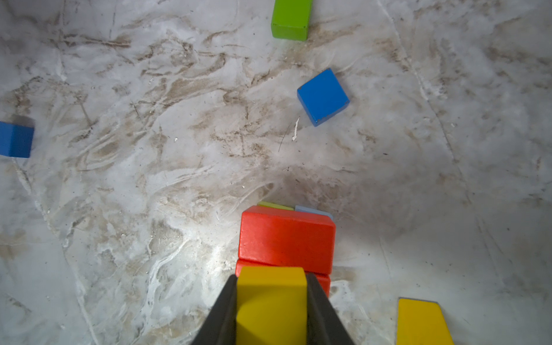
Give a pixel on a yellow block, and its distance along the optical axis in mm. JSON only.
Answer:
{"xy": [271, 309], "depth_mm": 85}

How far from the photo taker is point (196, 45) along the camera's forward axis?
18.1 centimetres

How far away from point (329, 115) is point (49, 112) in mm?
281

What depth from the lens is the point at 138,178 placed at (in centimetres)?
18.6

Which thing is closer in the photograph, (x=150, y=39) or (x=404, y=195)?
(x=404, y=195)

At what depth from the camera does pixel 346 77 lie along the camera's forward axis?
6.50 inches

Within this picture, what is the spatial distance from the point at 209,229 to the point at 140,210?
71 mm

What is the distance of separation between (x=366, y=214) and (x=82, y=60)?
1.001 ft

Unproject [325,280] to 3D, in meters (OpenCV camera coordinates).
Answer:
(0.030, 0.062, 0.121)

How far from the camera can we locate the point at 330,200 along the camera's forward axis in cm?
16.5

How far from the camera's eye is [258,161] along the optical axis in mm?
173

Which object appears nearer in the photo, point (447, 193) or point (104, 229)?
point (447, 193)

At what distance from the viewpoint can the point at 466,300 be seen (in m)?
0.152

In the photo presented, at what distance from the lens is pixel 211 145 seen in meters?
0.178

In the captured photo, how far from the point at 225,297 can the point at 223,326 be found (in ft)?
0.039

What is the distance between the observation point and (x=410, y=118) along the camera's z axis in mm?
159

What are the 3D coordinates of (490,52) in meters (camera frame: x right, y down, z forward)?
(0.163, -0.085, 0.153)

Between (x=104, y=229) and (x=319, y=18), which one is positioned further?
(x=104, y=229)
